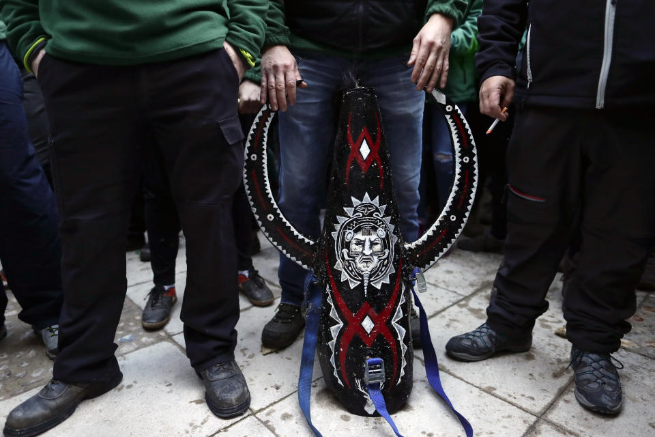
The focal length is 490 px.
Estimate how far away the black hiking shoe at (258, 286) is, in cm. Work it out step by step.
Edge pixels: (242, 271), (265, 306)
Real span parallel to the image plane ≈ 23.3 cm
Apparent span = √((265 - 242)² + (306 - 271)²) = 42 px
Distance from the camera = focal length · real span / apparent span = 490 · 23.3 / 42 = 271.8 cm
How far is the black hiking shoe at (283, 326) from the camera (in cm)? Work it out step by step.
Edge pixels: (300, 306), (269, 350)
Real span parallel to the image plane ≈ 23.4 cm
Apparent span = √((300 - 269)² + (350 - 306)²) = 54 px
Distance from the camera = focal length · real span / apparent span = 490 · 23.4 / 54 = 212.3 cm
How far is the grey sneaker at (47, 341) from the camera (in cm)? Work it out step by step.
Edge pixels: (52, 325), (52, 360)
Real span parallel to the image plane ≈ 15.4 cm
Apparent span = 360 - 325 = 35 px
Distance from the camera = focal length · real span / apparent span = 490 · 15.4 / 35 = 215.6 cm
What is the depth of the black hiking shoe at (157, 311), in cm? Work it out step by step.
Edge pixels: (166, 286), (151, 331)
Real span parallel to the image plane ≈ 24.4 cm
Apparent span = √((166 - 151)² + (331 - 286)²) = 47 px
Distance from the camera = focal length · real span / apparent span = 490 · 24.4 / 47 = 254.4 cm
